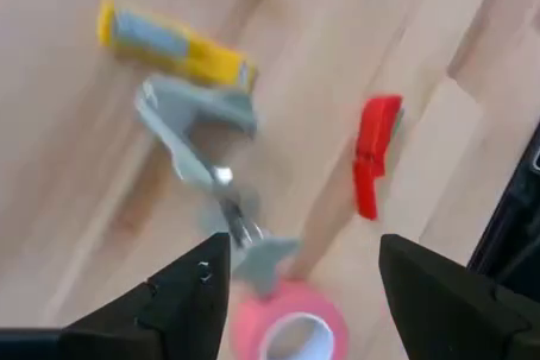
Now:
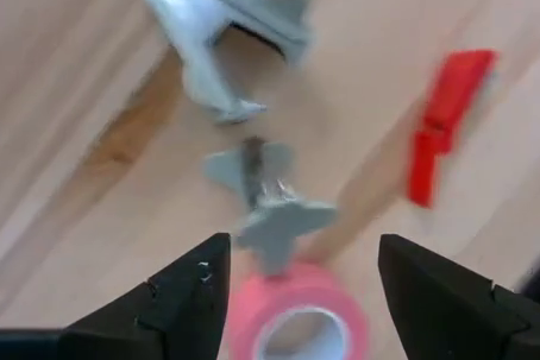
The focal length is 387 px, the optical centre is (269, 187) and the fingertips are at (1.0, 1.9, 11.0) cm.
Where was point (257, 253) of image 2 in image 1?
[248, 281]
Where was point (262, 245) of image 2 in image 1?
[251, 275]
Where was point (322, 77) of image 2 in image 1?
[275, 138]
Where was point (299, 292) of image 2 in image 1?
[289, 304]
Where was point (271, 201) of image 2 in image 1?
[252, 241]
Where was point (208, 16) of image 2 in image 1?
[181, 114]
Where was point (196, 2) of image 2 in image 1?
[170, 107]
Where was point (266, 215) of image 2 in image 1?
[250, 253]
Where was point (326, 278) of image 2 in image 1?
[308, 290]
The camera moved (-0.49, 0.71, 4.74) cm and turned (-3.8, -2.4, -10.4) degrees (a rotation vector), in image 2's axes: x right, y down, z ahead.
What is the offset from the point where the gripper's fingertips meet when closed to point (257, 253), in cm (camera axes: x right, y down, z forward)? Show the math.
Same point in image 1: (248, 281)
Lens distortion: small
With the camera's turn undone = (248, 281) rotated by (3.8, 2.4, 10.4) degrees = (250, 250)
Disparity in x = 250 − 257 = -7 px, too small to triangulate
Depth by eye ≈ 14.4 cm
Right of the camera = (x − centre x) × depth / focal length = (257 − 269) × 14.4 / 387 = -0.4 cm
Down from the camera = (y − centre y) × depth / focal length = (253 − 187) × 14.4 / 387 = 2.5 cm
From the fingertips = (right, down, depth) − fingertips = (-0.4, 2.5, 14.4) − (1.0, 1.9, 11.0) = (-1.4, 0.6, 3.4) cm
Between the fingers? no
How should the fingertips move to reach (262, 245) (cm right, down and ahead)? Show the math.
Same point in image 1: (251, 275)
Lens distortion: small
With the camera's turn undone = (251, 275) rotated by (3.8, 2.4, 10.4) degrees = (254, 245)
Disparity in x = 254 − 262 = -8 px, too small to triangulate
Depth by eye ≈ 14.0 cm
Right of the camera = (x − centre x) × depth / focal length = (262 − 269) × 14.0 / 387 = -0.3 cm
Down from the camera = (y − centre y) × depth / focal length = (245 − 187) × 14.0 / 387 = 2.1 cm
From the fingertips = (right, down, depth) − fingertips = (-0.3, 2.1, 14.0) − (1.0, 1.9, 11.0) = (-1.3, 0.2, 3.0) cm
Between the fingers? no
